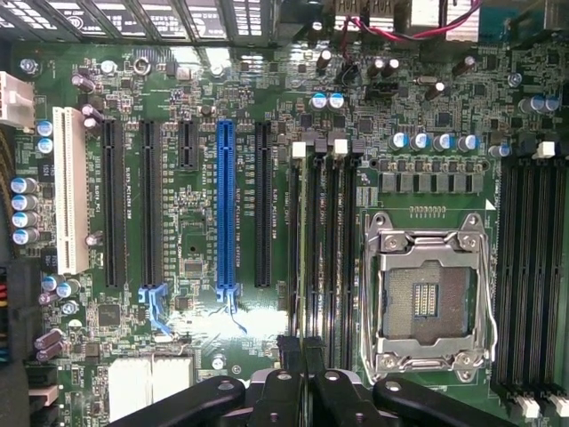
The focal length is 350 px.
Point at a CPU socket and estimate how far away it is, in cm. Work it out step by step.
Pixel: (425, 313)
Edge pixels: (428, 229), (428, 369)
Size in pixels = 369 - 229 = 140 px
Physical size ~ 8.3 cm
Distance from the camera = focal length * physical size / size in pixels = 350 * 8.3 / 140 = 20.8 cm
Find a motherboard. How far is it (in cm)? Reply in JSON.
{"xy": [305, 190], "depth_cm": 19.3}
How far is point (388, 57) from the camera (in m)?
0.20
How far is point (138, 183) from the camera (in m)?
0.19
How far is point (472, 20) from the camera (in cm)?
17.0
